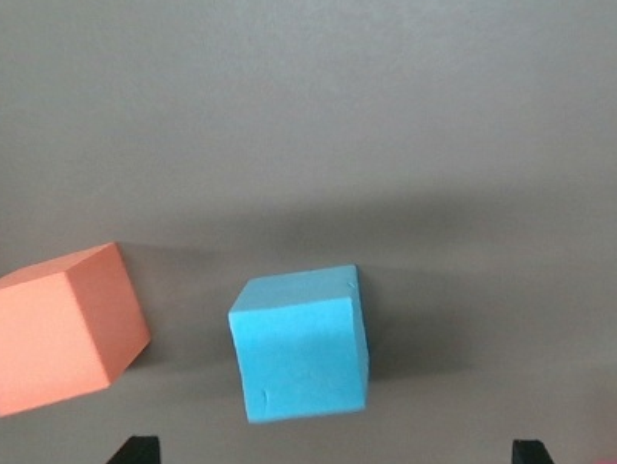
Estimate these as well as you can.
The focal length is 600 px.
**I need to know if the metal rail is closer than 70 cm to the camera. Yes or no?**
I can't find the metal rail in this picture.

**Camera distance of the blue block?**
Estimated at 29.0 cm.

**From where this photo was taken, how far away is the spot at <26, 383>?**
Maybe 30.6 cm.

